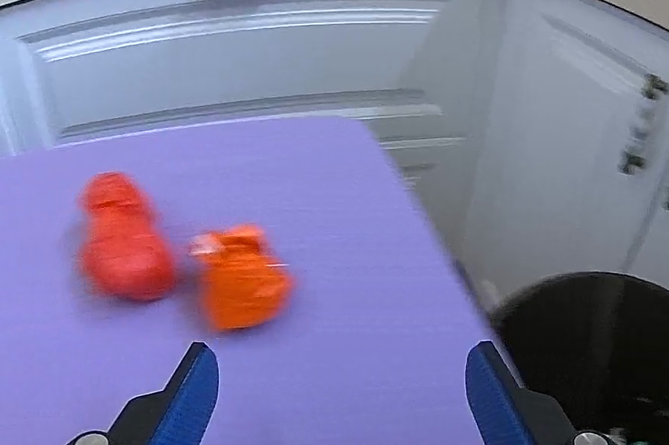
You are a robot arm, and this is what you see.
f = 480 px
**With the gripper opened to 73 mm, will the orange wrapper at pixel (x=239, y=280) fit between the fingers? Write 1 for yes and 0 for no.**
1

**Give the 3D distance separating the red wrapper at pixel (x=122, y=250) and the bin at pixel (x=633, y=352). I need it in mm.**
411

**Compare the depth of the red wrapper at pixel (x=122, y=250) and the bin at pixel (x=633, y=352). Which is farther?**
bin

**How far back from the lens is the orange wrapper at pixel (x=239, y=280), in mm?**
209

